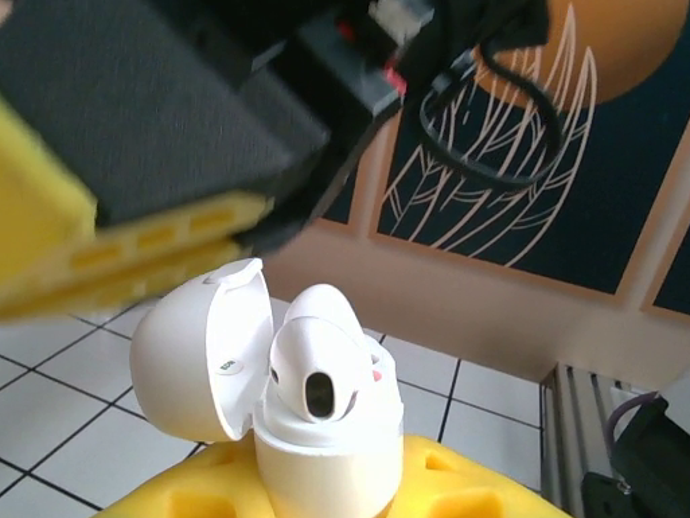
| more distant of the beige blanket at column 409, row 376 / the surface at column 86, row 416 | not found |
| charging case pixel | column 326, row 476 |
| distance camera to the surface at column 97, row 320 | 61 cm |
